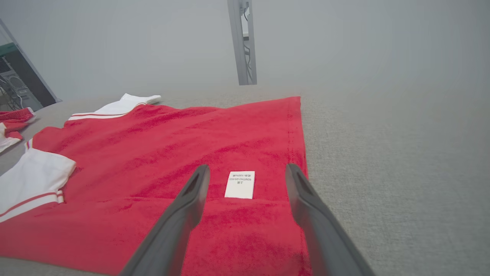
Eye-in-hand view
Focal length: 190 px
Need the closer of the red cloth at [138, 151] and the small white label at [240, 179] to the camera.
the small white label
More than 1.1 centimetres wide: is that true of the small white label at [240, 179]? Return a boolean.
true
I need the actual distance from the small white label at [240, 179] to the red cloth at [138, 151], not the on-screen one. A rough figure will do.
~0.15 metres
